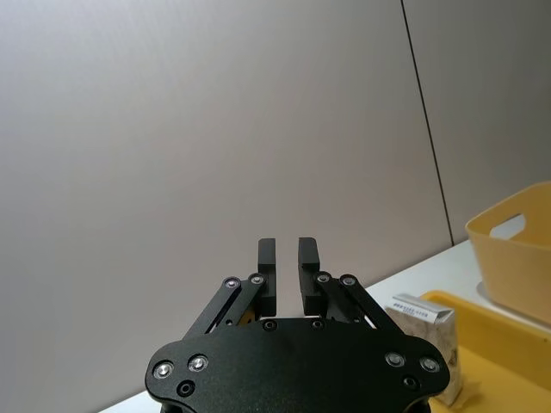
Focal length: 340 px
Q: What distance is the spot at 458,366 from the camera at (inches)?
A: 13.7 in.
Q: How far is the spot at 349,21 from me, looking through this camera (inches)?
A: 21.5 in.
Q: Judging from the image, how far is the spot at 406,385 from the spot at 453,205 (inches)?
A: 26.6 in.
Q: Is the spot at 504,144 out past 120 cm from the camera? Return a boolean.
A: False
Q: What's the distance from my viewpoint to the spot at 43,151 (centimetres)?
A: 42.0 cm.
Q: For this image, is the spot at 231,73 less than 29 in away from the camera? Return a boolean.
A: True
